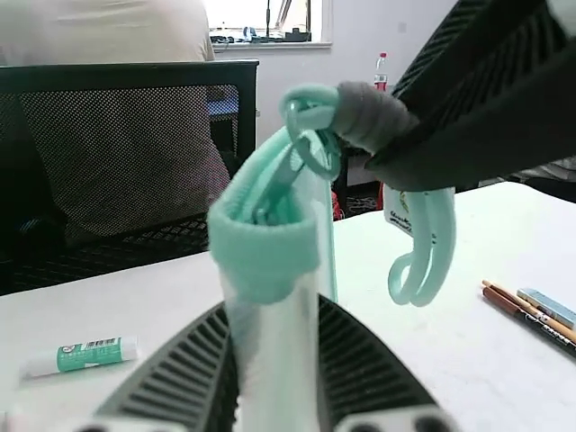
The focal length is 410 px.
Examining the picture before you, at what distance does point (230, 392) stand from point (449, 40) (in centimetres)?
10.8

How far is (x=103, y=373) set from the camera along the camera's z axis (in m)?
0.332

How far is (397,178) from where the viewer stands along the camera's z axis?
0.120 m

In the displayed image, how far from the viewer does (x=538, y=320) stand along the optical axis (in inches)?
14.83

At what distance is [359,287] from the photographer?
0.441 m

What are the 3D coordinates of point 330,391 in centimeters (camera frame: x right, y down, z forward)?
(1.1, 4.0, 9.2)

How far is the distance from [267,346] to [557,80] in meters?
0.083

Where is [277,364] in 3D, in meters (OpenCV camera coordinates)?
(-0.001, 0.039, 0.105)

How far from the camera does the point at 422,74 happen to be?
0.116m

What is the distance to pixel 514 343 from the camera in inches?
14.37

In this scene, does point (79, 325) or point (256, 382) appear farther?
point (79, 325)

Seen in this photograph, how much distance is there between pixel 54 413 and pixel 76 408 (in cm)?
1.6

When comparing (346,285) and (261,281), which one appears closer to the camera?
(261,281)

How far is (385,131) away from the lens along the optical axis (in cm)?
11.6

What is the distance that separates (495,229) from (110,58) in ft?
2.167

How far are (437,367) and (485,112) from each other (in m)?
0.311

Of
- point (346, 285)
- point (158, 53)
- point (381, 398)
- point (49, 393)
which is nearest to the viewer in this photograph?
point (381, 398)

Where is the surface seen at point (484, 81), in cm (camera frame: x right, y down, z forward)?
(4.5, -2.9, 9.0)

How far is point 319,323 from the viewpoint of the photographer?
11.3 cm

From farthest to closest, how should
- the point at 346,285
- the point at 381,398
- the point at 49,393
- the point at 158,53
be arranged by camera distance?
the point at 158,53, the point at 346,285, the point at 49,393, the point at 381,398

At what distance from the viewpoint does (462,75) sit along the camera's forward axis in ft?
0.369

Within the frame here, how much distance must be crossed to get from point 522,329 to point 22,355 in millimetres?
447

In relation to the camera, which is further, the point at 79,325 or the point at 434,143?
the point at 79,325
